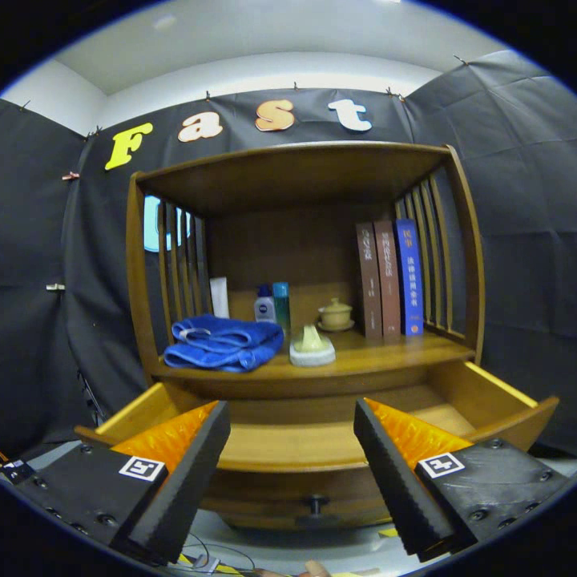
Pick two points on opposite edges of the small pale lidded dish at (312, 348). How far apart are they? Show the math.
Real span ≈ 6.9 cm
Edges: (290, 345), (332, 345)
Apparent span = 332 - 290 = 42 px
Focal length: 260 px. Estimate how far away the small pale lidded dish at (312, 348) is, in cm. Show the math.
Depth = focal length × real span / apparent span = 260 × 6.9 / 42 = 42.7 cm
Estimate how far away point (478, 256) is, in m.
0.322
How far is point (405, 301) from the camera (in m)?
0.503
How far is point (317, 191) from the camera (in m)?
0.544
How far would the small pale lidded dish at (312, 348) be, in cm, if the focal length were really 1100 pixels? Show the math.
Depth = focal length × real span / apparent span = 1100 × 6.9 / 42 = 180.7 cm
